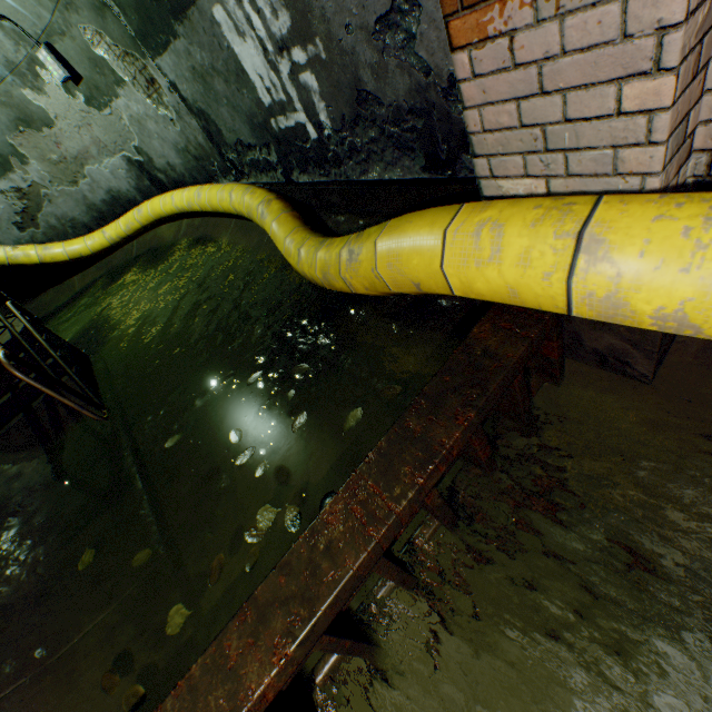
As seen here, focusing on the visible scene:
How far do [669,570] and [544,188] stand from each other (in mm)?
1500

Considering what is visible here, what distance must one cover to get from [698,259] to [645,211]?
0.64 feet

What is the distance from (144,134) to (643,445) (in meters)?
7.57

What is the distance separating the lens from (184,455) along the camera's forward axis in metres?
3.02

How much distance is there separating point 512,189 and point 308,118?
2407 mm

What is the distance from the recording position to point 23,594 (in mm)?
2389

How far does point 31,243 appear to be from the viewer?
7422 millimetres

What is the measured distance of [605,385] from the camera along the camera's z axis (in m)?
1.71

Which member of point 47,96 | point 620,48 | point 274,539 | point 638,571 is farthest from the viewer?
point 47,96

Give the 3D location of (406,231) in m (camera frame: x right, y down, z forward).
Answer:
(0.24, -0.58, 1.67)

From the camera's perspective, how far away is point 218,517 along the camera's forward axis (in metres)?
2.44

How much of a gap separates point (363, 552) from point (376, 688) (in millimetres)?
854

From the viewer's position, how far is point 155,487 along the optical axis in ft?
9.57

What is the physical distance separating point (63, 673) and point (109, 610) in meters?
0.31

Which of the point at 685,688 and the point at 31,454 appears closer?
the point at 685,688

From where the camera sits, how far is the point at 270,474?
8.14 ft

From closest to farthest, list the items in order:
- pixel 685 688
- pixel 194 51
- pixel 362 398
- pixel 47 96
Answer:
pixel 685 688
pixel 362 398
pixel 194 51
pixel 47 96

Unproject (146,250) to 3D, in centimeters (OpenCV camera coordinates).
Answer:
(-426, -214, 723)

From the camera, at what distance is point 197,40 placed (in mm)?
3367

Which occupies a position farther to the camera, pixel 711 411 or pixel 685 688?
pixel 711 411

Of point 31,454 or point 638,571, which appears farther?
point 31,454

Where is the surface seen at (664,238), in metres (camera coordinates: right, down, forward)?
(0.82, -0.31, 0.95)

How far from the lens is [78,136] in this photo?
6340mm
